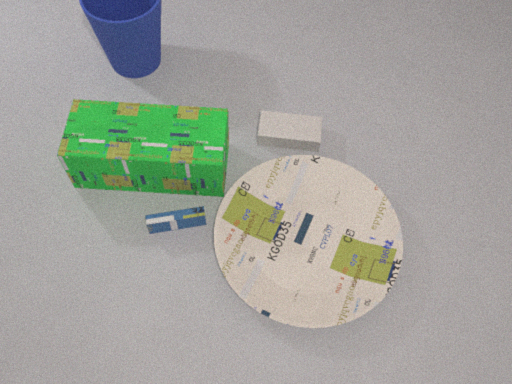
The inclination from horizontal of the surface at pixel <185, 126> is 0°.
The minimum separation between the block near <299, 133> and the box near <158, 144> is 32 mm.
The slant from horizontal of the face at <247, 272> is 22°.
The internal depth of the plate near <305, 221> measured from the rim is 16 mm.
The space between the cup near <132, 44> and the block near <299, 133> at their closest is 145 mm.
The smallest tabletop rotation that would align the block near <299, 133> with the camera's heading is 86°.
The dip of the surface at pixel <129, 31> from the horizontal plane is 82°.
